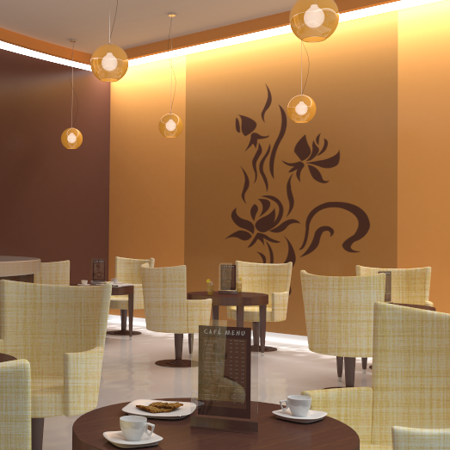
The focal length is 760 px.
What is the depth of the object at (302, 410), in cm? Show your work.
Endpoints: (273, 410), (323, 418)
True size ≈ 16.3 cm
Size in the image = √((323 − 273)² + (418 − 410)²) = 51 px
Distance = focal length × true size ÷ size in the image = 760 × 16.3 ÷ 51 = 242.9 cm
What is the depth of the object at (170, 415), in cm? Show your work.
Endpoints: (124, 407), (193, 411)
True size ≈ 23.2 cm
Size in the image = √((193 − 124)² + (411 − 407)²) = 69 px
Distance = focal length × true size ÷ size in the image = 760 × 23.2 ÷ 69 = 255.5 cm
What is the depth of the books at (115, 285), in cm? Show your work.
Endpoints: (91, 282), (133, 286)
True size ≈ 51.7 cm
Size in the image = √((133 − 91)² + (286 − 282)²) = 42 px
Distance = focal length × true size ÷ size in the image = 760 × 51.7 ÷ 42 = 935.5 cm
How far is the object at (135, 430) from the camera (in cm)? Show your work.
Endpoints: (102, 433), (154, 430)
True size ≈ 14.8 cm
Size in the image = √((154 − 102)² + (433 − 430)²) = 52 px
Distance = focal length × true size ÷ size in the image = 760 × 14.8 ÷ 52 = 216.3 cm
